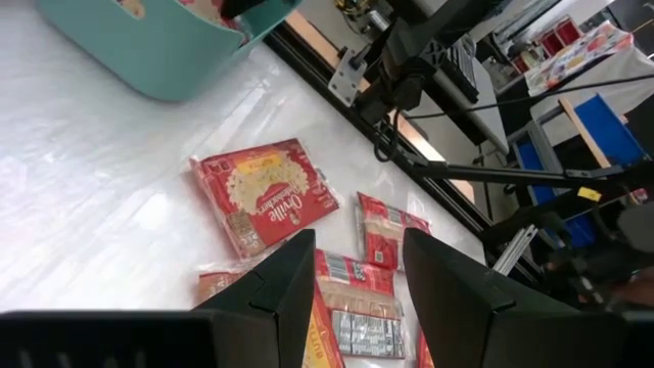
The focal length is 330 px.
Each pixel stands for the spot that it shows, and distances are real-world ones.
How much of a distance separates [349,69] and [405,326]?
44.0 centimetres

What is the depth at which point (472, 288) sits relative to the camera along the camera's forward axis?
0.065 m

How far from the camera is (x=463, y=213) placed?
2.121ft

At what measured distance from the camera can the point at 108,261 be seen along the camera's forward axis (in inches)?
9.23

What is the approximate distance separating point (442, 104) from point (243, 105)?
25.02 inches

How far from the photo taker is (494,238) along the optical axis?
650mm

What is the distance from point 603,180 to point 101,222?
0.666 m

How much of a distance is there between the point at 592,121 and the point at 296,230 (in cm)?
328.4

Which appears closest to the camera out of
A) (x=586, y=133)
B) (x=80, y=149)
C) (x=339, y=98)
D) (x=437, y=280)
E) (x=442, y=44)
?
(x=437, y=280)

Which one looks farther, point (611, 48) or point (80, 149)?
point (611, 48)

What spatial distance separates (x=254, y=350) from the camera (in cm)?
4.9

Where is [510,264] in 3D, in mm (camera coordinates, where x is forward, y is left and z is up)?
(605, -333, -142)

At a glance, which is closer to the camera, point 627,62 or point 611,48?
point 627,62

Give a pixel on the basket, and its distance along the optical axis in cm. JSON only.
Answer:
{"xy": [154, 46], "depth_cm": 26.4}

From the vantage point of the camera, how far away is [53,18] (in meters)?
0.278

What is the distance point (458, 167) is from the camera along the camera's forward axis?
0.581 meters

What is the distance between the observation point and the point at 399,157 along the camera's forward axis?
1.897 ft

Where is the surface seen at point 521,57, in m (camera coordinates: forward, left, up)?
(5.034, -2.948, 1.989)
